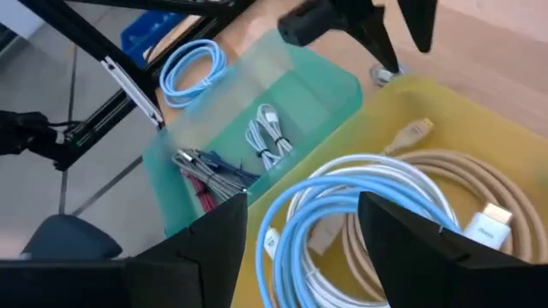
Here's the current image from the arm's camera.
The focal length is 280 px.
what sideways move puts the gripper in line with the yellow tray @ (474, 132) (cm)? 15.7 cm right.
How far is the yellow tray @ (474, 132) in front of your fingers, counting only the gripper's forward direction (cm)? Around 12.6 cm.
